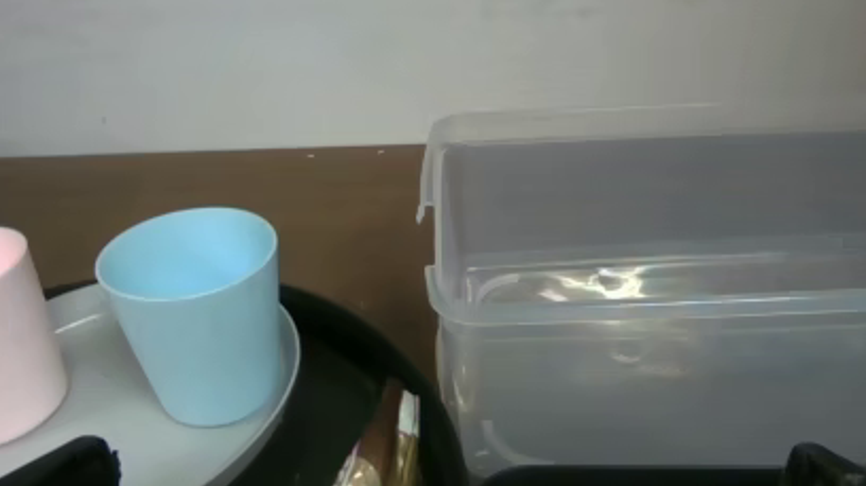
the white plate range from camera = 12.3 inches.
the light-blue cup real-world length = 4.0 inches.
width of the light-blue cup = 2.7 inches.
